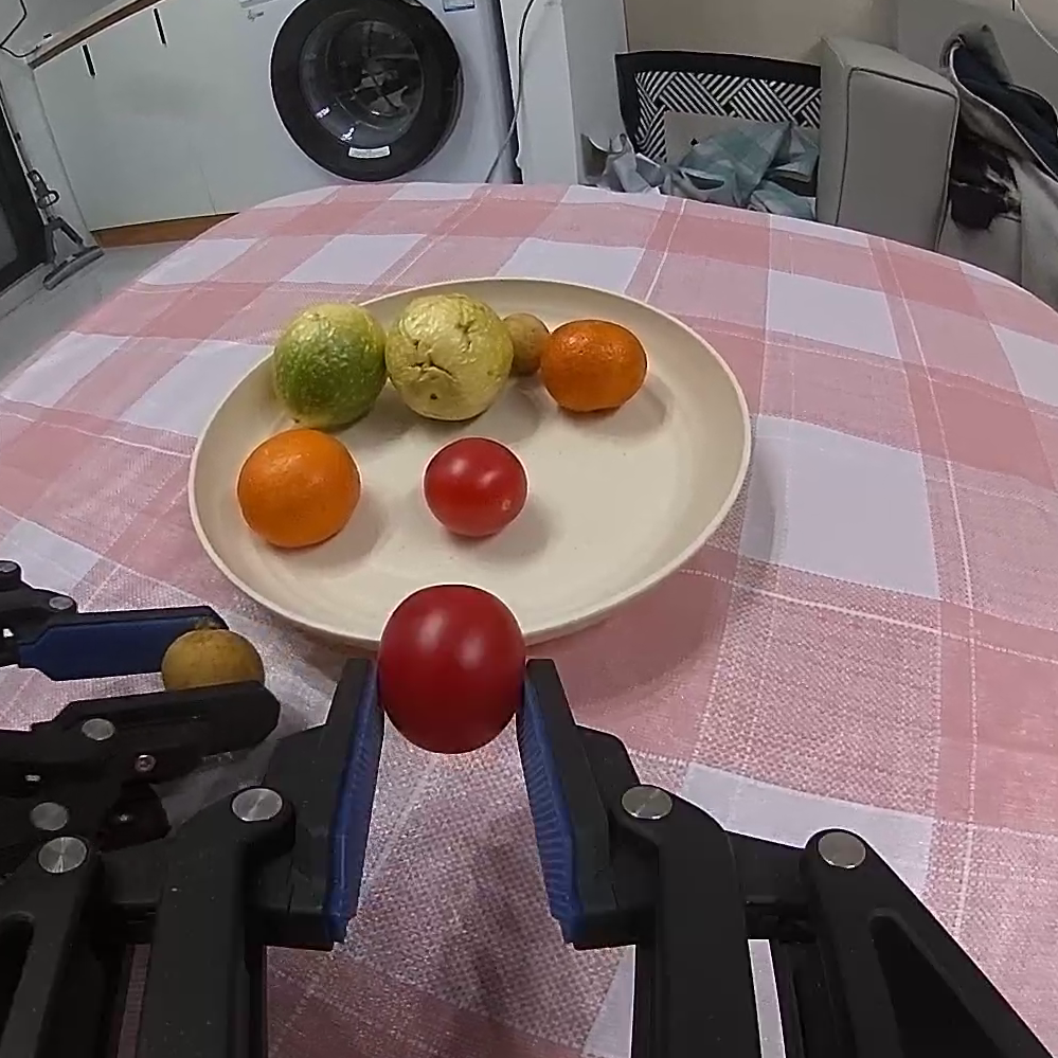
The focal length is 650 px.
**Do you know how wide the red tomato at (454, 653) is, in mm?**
26 mm wide.

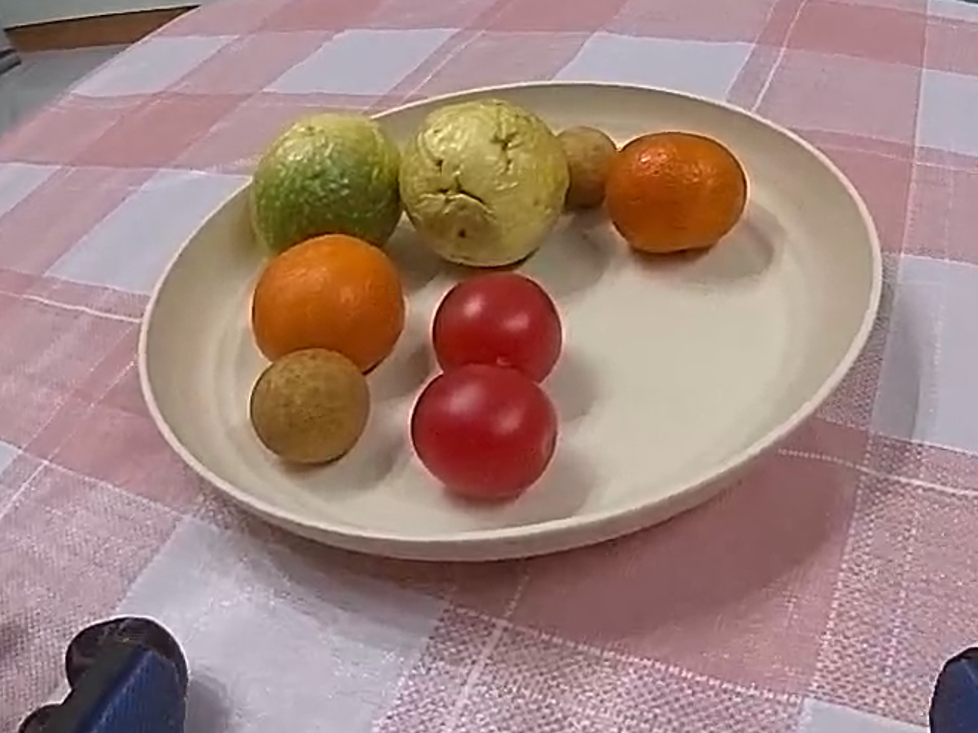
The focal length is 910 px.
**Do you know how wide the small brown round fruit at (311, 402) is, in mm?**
28 mm wide.

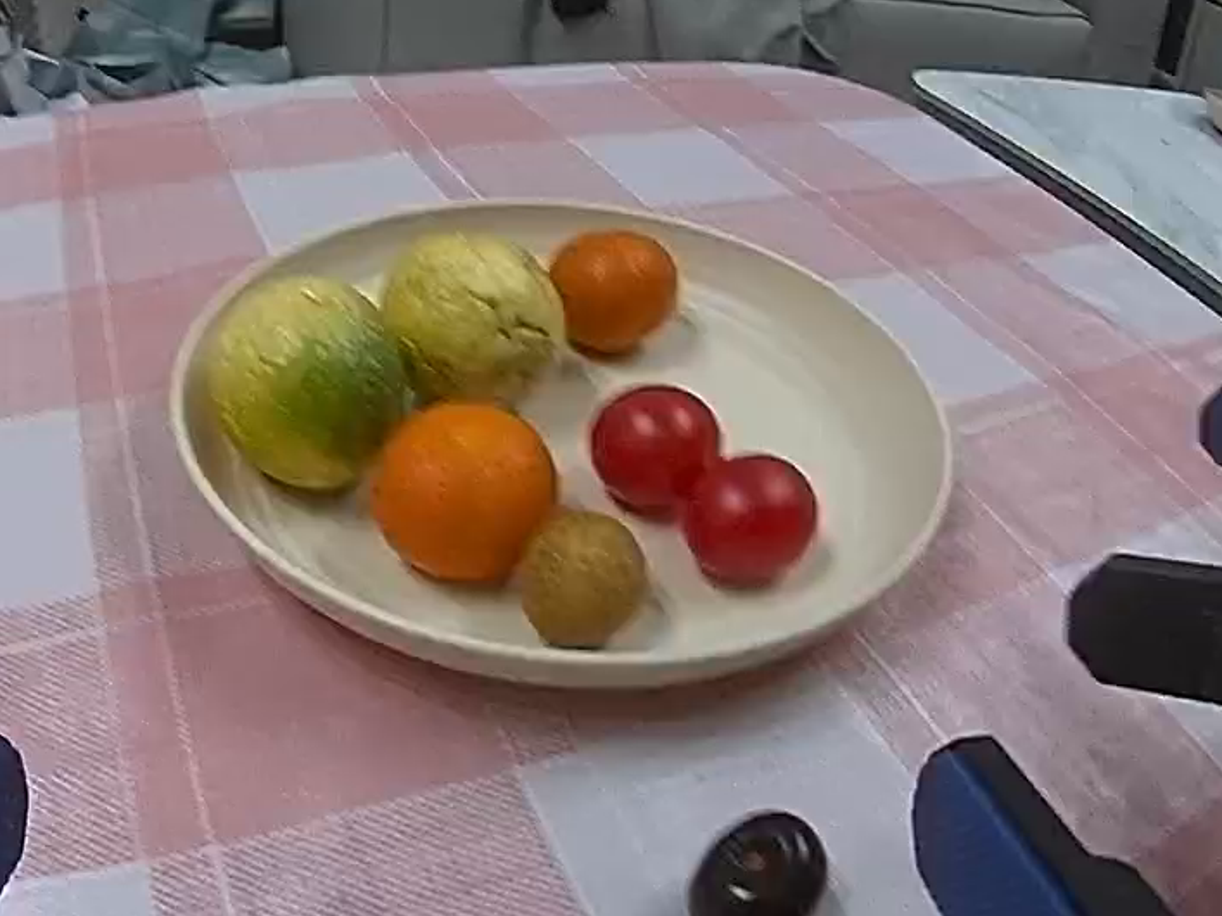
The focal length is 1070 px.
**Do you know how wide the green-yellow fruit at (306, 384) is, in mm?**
43 mm wide.

